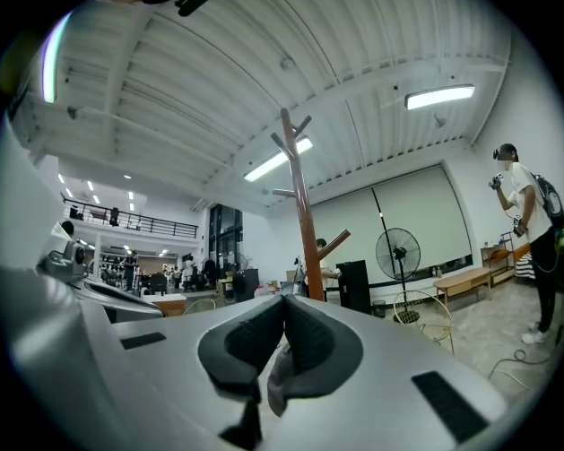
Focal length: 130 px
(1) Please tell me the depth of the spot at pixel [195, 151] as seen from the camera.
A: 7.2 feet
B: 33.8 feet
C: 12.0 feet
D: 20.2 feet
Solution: A: 7.2 feet
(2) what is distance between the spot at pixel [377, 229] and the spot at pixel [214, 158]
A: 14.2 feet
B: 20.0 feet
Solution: A: 14.2 feet
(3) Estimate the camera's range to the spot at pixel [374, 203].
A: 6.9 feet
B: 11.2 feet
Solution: B: 11.2 feet
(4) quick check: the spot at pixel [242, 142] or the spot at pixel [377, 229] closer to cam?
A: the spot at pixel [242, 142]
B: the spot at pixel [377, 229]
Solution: A: the spot at pixel [242, 142]
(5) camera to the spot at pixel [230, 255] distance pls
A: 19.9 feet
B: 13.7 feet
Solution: A: 19.9 feet
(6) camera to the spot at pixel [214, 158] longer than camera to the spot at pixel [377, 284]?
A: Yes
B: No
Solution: B: No
